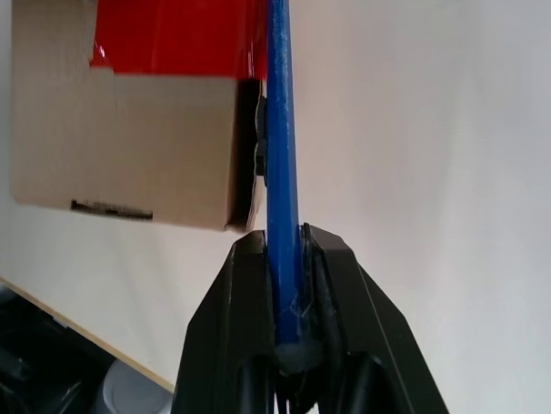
Q: Need depth of the point at x=34, y=156 from the camera.
(A) 130 millimetres (B) 80 millimetres
A: (A)
Q: Let me know the depth of the point at x=466, y=25.
(A) 165 millimetres (B) 39 millimetres (C) 19 millimetres (D) 80 millimetres
A: (A)
Q: Compute the depth of the point at x=295, y=321 in camera coordinates.
(A) 68 millimetres (B) 117 millimetres (C) 204 millimetres (D) 39 millimetres
A: (A)
Q: What's the distance to the point at x=105, y=36 from the camera position?
(A) 119 millimetres (B) 172 millimetres
A: (A)
Q: hey which is further back, the point at x=109, y=191 or the point at x=482, y=115
(A) the point at x=482, y=115 (B) the point at x=109, y=191
A: (A)
Q: Depth reading at the point at x=448, y=75?
(A) 298 millimetres (B) 928 millimetres (C) 169 millimetres (D) 526 millimetres
A: (C)
